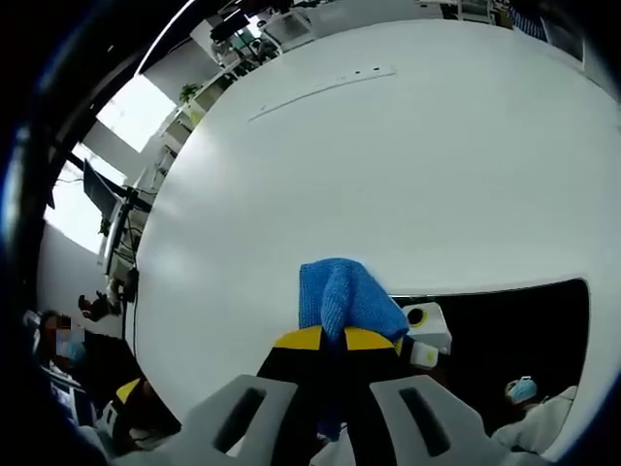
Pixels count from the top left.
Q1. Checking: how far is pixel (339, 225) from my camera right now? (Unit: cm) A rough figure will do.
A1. roughly 16 cm

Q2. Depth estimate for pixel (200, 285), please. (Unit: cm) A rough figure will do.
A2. roughly 21 cm

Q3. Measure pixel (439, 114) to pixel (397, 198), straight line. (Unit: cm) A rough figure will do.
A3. roughly 12 cm

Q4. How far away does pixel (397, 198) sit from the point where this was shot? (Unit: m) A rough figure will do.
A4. roughly 0.15 m

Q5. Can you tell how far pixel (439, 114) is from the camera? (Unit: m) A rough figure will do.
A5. roughly 0.16 m

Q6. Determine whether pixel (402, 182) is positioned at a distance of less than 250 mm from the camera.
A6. yes

